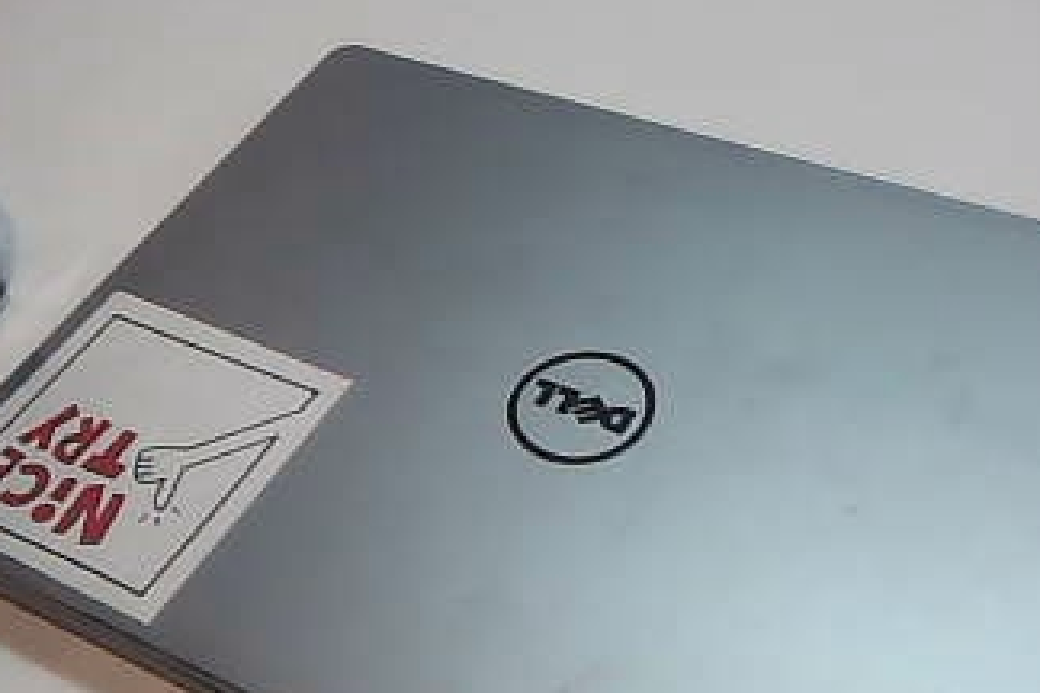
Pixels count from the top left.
For the white-and-red sticker at (113, 470), the width is 9 cm.
The real-world distance between the white-and-red sticker at (113, 470) and the silver laptop at (739, 524) is approximately 17 cm.
